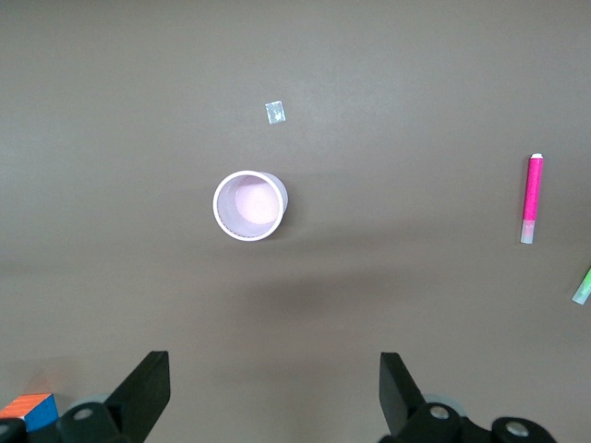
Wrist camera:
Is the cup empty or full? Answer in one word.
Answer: Empty
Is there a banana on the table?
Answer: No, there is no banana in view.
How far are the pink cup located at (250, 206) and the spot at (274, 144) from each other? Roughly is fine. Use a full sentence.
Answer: The distance from the pink cup located at (250, 206) to the spot at (274, 144) is 10 cm.
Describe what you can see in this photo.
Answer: A pale cup sits on a plain grey-brown surface, with a small shiny square piece near it. A pink marker lies on the right, with part of a green one at the edge of the view. Two black gripper fingers show at the bottom, and an orange and blue block is in the lower left corner.
